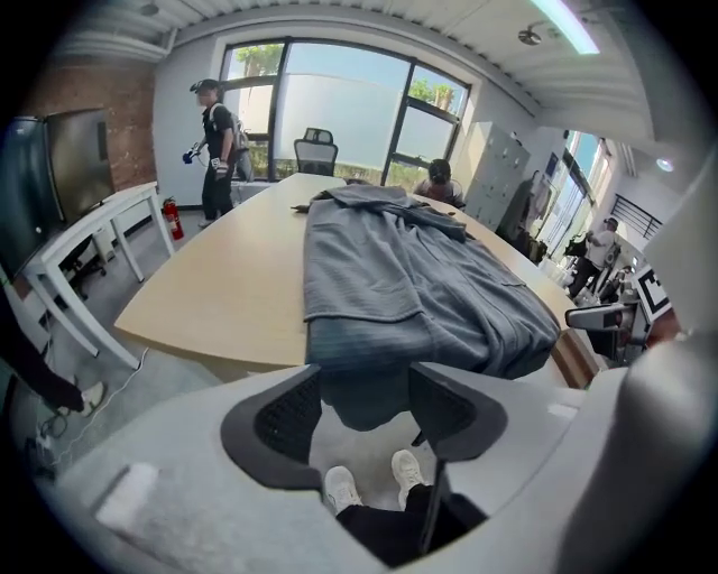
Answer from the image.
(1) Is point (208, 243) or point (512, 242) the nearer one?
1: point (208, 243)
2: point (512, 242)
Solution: 1
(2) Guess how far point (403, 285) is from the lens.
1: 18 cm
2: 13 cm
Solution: 1
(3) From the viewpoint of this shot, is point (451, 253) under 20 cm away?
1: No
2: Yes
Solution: 1
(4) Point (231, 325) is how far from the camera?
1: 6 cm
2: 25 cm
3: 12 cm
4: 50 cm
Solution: 3
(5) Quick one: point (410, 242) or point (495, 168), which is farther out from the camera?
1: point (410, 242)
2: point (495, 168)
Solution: 2
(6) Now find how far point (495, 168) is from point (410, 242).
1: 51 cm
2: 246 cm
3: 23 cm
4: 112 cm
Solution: 2
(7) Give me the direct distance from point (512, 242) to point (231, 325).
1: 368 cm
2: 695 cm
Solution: 1
